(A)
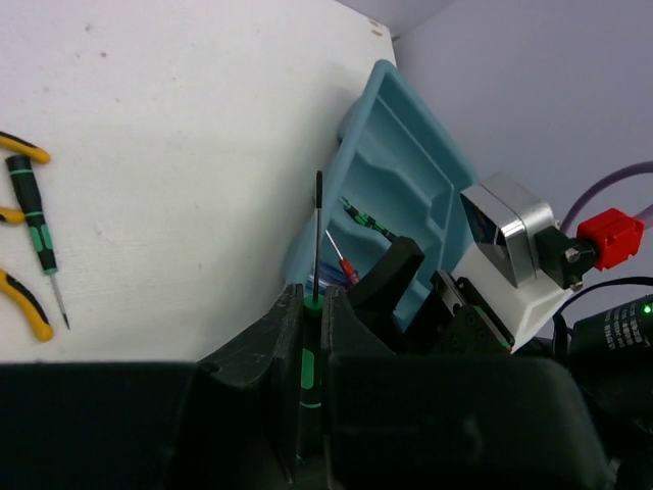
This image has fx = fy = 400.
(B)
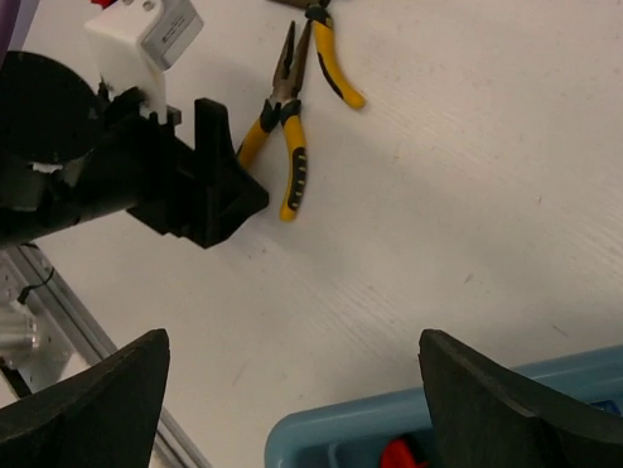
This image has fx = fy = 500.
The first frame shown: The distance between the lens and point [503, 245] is 17 centimetres.
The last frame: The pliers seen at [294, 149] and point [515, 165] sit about 16 centimetres from each other.
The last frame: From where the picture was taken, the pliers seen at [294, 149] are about 39 centimetres away.
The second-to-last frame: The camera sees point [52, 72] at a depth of 36 centimetres.
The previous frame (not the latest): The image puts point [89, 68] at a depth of 38 centimetres.
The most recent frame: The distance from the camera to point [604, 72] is 30 centimetres.
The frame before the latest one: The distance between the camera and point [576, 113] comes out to 61 centimetres.
